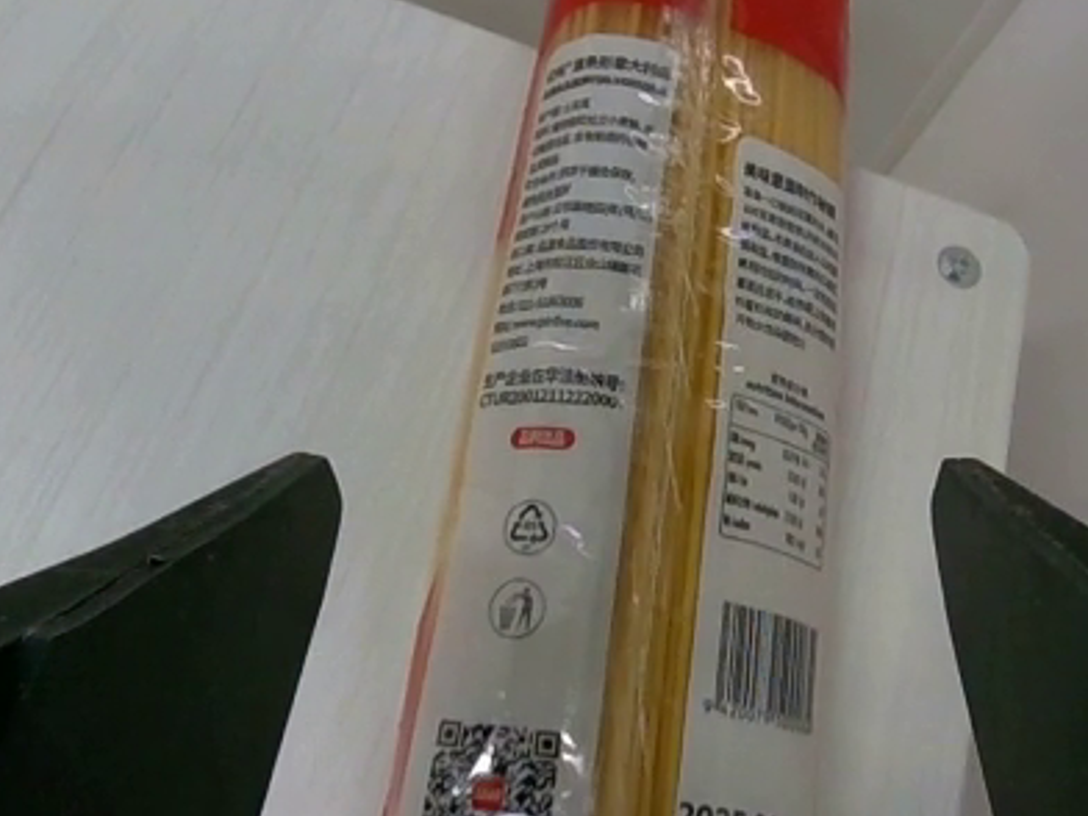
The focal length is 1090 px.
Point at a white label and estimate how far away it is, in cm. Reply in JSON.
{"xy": [498, 786], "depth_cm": 18.9}
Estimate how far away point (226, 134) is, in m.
0.257
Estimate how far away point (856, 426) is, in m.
0.268
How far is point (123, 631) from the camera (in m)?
0.093
